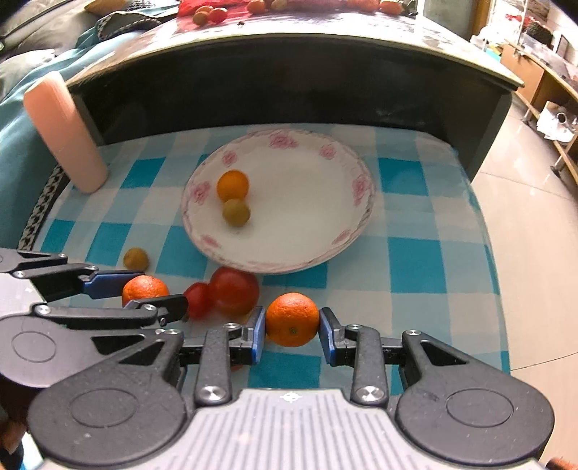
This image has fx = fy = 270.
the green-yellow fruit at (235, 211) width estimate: 2.5 centimeters.
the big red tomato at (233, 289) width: 4.1 centimeters.
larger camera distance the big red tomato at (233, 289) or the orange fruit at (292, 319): The big red tomato.
